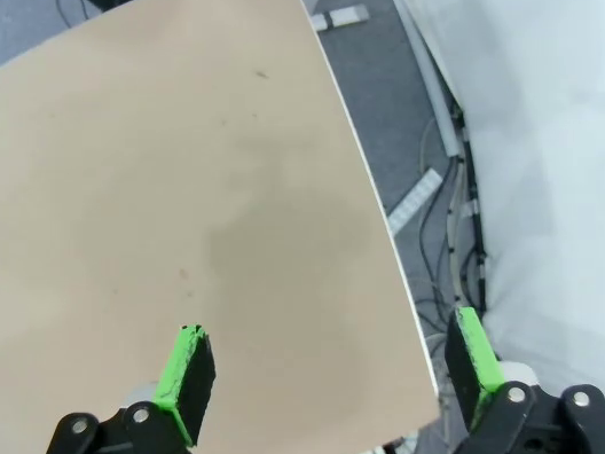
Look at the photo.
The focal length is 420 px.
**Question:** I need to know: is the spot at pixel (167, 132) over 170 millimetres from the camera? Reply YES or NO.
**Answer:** YES

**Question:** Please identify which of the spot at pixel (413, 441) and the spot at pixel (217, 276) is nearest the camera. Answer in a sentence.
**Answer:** In the comparison between the spot at pixel (413, 441) and the spot at pixel (217, 276), the closer to the camera is the spot at pixel (217, 276).

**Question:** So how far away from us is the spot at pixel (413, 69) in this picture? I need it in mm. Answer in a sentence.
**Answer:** Along the camera's viewing axis, the spot at pixel (413, 69) is 1307 millimetres out.

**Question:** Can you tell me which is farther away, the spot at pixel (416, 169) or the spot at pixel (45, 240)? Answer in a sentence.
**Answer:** Of the spot at pixel (416, 169) and the spot at pixel (45, 240), the more remote from the camera is the spot at pixel (416, 169).

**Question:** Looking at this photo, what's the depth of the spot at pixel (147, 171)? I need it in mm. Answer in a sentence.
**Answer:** The spot at pixel (147, 171) lies at roughly 401 millimetres from the camera.

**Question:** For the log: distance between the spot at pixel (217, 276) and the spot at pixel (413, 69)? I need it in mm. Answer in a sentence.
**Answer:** Measured point to point, the spot at pixel (217, 276) and the spot at pixel (413, 69) are 1161 millimetres apart.

